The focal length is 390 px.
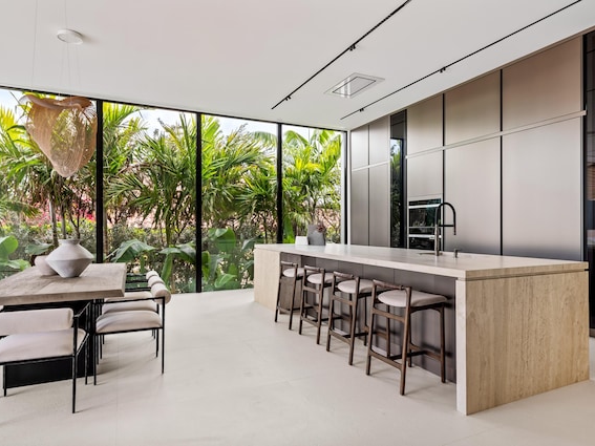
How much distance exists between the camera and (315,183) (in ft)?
24.3

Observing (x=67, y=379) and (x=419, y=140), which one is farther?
(x=419, y=140)

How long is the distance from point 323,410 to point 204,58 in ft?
12.3

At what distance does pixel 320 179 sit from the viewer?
747 cm

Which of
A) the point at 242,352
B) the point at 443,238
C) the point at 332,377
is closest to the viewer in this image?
the point at 332,377

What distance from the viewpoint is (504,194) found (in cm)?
453

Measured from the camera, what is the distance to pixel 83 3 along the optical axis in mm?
3294

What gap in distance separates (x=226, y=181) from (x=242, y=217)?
2.24 feet

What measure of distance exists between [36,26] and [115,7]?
946 millimetres

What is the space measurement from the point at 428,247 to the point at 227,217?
3272 millimetres

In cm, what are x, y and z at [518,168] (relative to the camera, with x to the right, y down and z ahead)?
(252, -62, 436)

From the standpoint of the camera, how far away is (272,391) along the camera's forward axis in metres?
2.61

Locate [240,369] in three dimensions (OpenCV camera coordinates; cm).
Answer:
(-44, 113, 302)

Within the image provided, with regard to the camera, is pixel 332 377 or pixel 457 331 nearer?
pixel 457 331

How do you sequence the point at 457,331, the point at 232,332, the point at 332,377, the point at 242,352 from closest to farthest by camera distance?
the point at 457,331
the point at 332,377
the point at 242,352
the point at 232,332

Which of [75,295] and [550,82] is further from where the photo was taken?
[550,82]

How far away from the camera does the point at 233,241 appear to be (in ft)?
21.7

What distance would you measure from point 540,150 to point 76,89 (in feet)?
18.9

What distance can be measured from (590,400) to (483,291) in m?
1.02

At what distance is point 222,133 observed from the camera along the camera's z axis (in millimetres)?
6578

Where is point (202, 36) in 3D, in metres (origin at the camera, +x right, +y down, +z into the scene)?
(-0.93, -1.83, 3.84)

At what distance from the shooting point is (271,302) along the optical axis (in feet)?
16.9

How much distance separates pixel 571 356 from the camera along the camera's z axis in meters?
2.62
